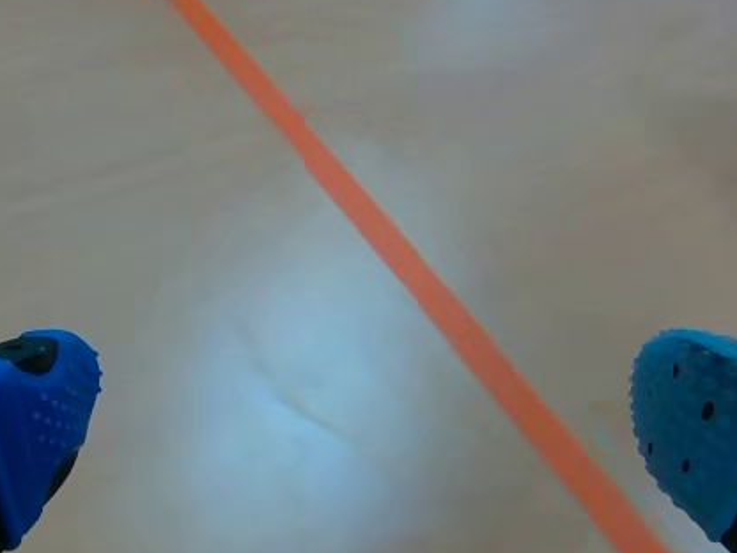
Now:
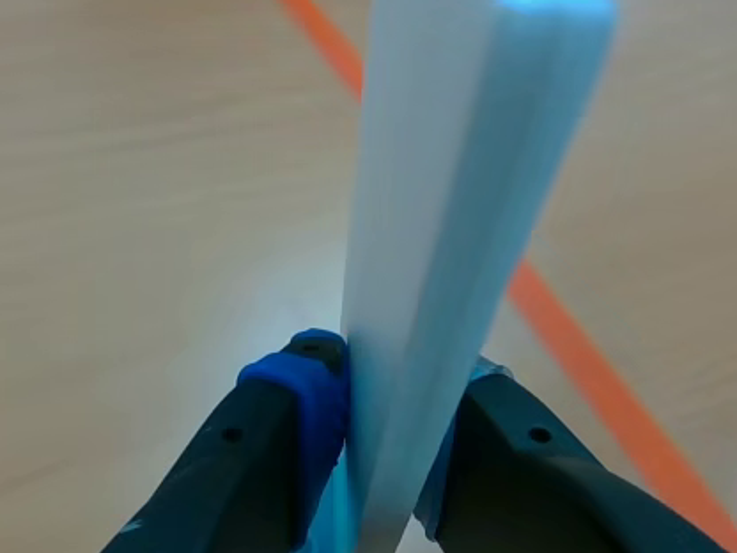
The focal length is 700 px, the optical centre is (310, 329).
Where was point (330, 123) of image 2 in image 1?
[260, 161]
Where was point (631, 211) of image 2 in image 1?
[528, 217]
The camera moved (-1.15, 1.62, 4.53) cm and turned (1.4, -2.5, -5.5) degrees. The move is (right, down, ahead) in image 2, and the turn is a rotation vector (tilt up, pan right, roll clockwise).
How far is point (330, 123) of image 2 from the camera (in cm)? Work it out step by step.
In image 1: (260, 161)
Lens distortion: small
Without the rotation = (260, 161) rotated by (-1.4, 2.5, 5.5) degrees = (306, 177)
Disparity in y = 177 - 123 = 54 px
Pixels from centre = 177 - 329 = -152 px
Depth = (focal length * move down - pixels from centre * move ahead) / disparity = (700 * 1.62 - (-152) * 4.53) / 54 = (1134 - (-688.56)) / 54 = 1822.56 / 54 = 33.8 cm
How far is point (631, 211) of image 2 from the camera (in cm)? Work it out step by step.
In image 1: (528, 217)
Lens distortion: small
Without the rotation = (528, 217) rotated by (-1.4, 2.5, 5.5) degrees = (570, 256)
Disparity in x = 570 - 631 = -61 px
Pixels from centre = 570 - 310 = 260 px
Depth = (focal length * move right - pixels from centre * move ahead) / disparity = (700 * (-1.15) - 260 * 4.53) / (-61) = (-805 - 1177.8) / (-61) = -1982.8 / (-61) = 32.5 cm
